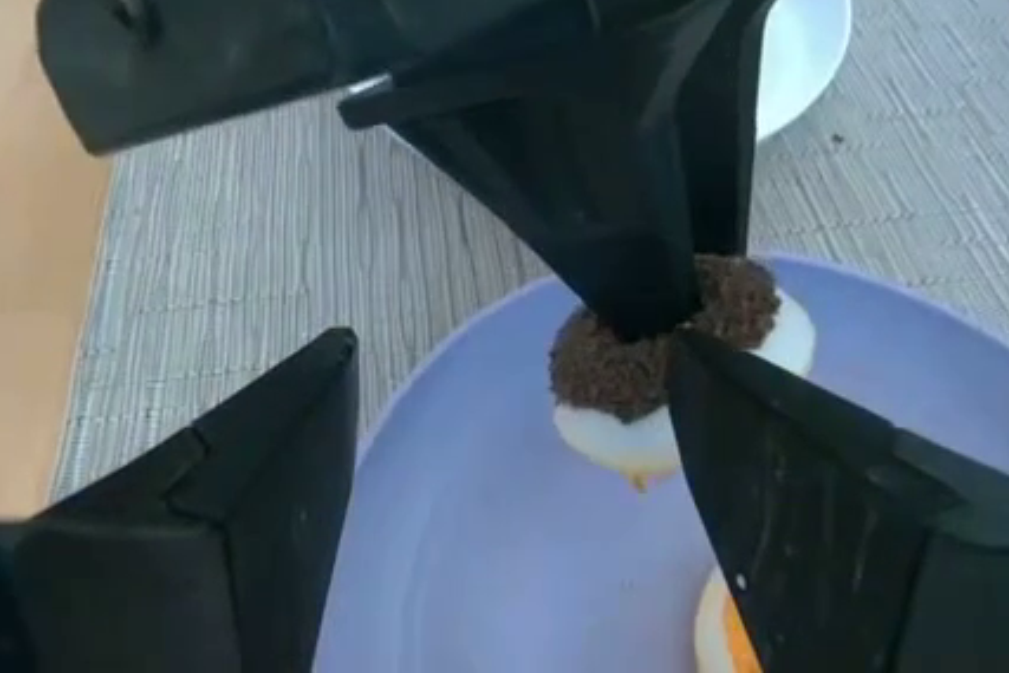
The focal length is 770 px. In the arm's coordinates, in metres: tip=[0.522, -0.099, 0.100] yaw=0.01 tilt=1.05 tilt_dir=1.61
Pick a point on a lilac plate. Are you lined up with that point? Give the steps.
Lilac plate: pixel (516, 567)
Spot straight below the gripper: (502, 379)
Gap right in the image ≈ 0.007 m
Gap up in the image ≈ 0.004 m
Image right, in the arm's axes = (cos(yaw), sin(yaw)) = (cos(0.01), sin(0.01)) = (1.000, 0.010)
Image up, in the arm's axes = (-sin(yaw), cos(yaw)) = (-0.010, 1.000)
Move = gap right × image right + gap up × image up = 0.007 × (1.000, 0.010) + 0.004 × (-0.010, 1.000) = (0.007, 0.004) m
New position = tip + move = (0.522, -0.099) + (0.007, 0.004) = (0.529, -0.095) m
Length of the move = √(0.007² + 0.004²) = 0.008 m
Lined up (within 0.02 m)? 0.008 < 0.02, so yes
